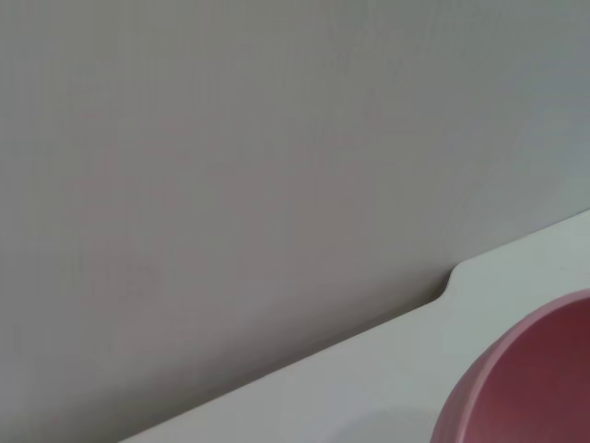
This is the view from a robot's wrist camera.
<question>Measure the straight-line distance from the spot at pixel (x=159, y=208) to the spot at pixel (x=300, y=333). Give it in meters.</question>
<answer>That's roughly 0.168 meters.</answer>
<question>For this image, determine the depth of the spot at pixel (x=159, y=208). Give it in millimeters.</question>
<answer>Its depth is about 275 millimeters.</answer>
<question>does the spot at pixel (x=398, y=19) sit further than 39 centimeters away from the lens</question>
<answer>no</answer>
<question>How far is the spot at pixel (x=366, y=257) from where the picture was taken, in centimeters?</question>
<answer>The spot at pixel (x=366, y=257) sits about 39.1 centimeters away.</answer>
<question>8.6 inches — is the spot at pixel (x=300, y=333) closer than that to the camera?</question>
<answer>no</answer>
